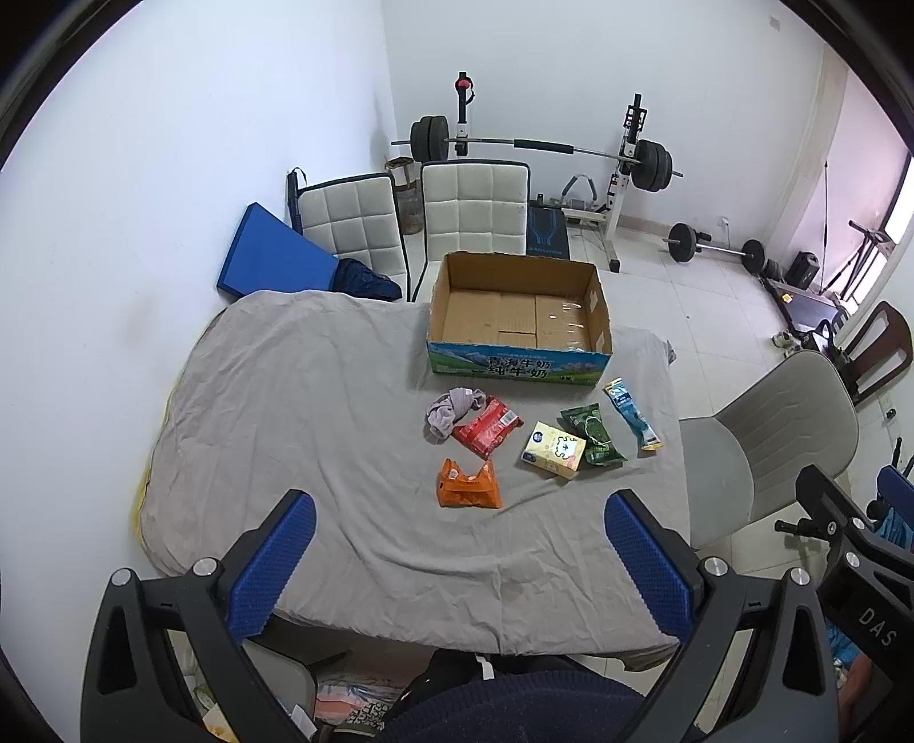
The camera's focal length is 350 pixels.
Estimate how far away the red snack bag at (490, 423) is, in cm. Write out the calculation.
Real size ≈ 10.3 cm
Edge pixels: (467, 446), (507, 407)
Size in pixels = √((507 − 467)² + (446 − 407)²) = 56 px
Depth = focal length × real size / size in pixels = 350 × 10.3 / 56 = 64.4 cm
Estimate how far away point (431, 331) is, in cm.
62.6
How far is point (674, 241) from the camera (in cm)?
198.8
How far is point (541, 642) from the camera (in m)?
0.425
